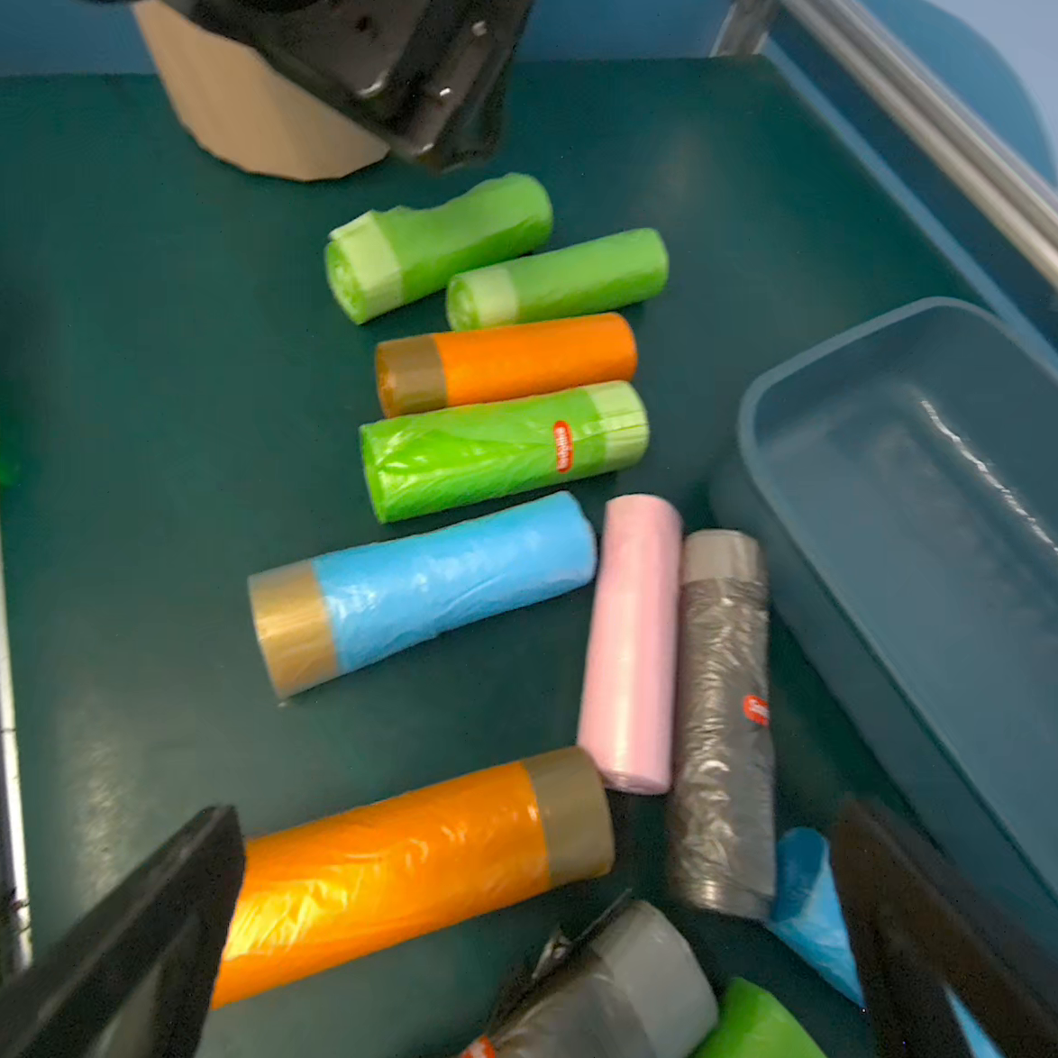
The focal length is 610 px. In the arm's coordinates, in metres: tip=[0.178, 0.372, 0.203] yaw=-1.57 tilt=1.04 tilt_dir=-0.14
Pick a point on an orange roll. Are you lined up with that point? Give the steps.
Orange roll: pixel (545, 357)
Spot straight below the gripper: (432, 892)
Gap right in the picture ~ 0.046 m
Gap up in the picture ~ 0.248 m
Picture right, in the arm's axes = (cos(yaw), sin(yaw)) = (cos(-1.57), sin(-1.57)) = (0.001, -1.000)
Picture up, in the arm's axes = (-sin(yaw), cos(yaw)) = (1.000, 0.001)
Move = gap right * picture right + gap up * picture up = 0.046 * (0.001, -1.000) + 0.248 * (1.000, 0.001) = (0.248, -0.046) m
New position = tip + move = (0.178, 0.372) + (0.248, -0.046) = (0.426, 0.326) m
Distance to move = sqrt(0.248**2 + (-0.046)**2) = 0.252 m
Lined up (within 0.02 m)? 0.252 >= 0.02, so no
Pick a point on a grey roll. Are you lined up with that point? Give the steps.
Grey roll: pixel (725, 759)
Spot straight below the gripper: (432, 892)
Gap right in the picture ~ 0.121 m
Gap up in the picture ~ 0.047 m
Picture right, in the arm's axes = (cos(yaw), sin(yaw)) = (cos(-1.57), sin(-1.57)) = (0.001, -1.000)
Picture up, in the arm's axes = (-sin(yaw), cos(yaw)) = (1.000, 0.001)
Move = gap right * picture right + gap up * picture up = 0.121 * (0.001, -1.000) + 0.047 * (1.000, 0.001) = (0.047, -0.121) m
New position = tip + move = (0.178, 0.372) + (0.047, -0.121) = (0.225, 0.251) m
Distance to move = sqrt(0.047**2 + (-0.121)**2) = 0.130 m
Lined up (within 0.02 m)? 0.130 >= 0.02, so no
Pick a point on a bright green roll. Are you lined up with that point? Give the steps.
Bright green roll: pixel (468, 454)
Spot straight below the gripper: (432, 892)
Gap right in the picture ~ 0.004 m
Gap up in the picture ~ 0.174 m
Picture right, in the arm's axes = (cos(yaw), sin(yaw)) = (cos(-1.57), sin(-1.57)) = (0.001, -1.000)
Picture up, in the arm's axes = (-sin(yaw), cos(yaw)) = (1.000, 0.001)
Move = gap right * picture right + gap up * picture up = 0.004 * (0.001, -1.000) + 0.174 * (1.000, 0.001) = (0.174, -0.004) m
New position = tip + move = (0.178, 0.372) + (0.174, -0.004) = (0.352, 0.368) m
Distance to move = sqrt(0.174**2 + (-0.004)**2) = 0.174 m
Lined up (within 0.02 m)? 0.174 >= 0.02, so no
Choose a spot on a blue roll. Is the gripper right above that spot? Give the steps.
Blue roll: pixel (810, 927)
Spot straight below the gripper: (432, 892)
Gap right in the picture ~ 0.150 m
Gap up in the picture ~ -0.010 m
Picture right, in the arm's axes = (cos(yaw), sin(yaw)) = (cos(-1.57), sin(-1.57)) = (0.001, -1.000)
Picture up, in the arm's axes = (-sin(yaw), cos(yaw)) = (1.000, 0.001)
Move = gap right * picture right + gap up * picture up = 0.150 * (0.001, -1.000) + (-0.010) * (1.000, 0.001) = (-0.010, -0.150) m
New position = tip + move = (0.178, 0.372) + (-0.010, -0.150) = (0.168, 0.222) m
Distance to move = sqrt((-0.010)**2 + (-0.150)**2) = 0.150 m
Lined up (within 0.02 m)? 0.150 >= 0.02, so no
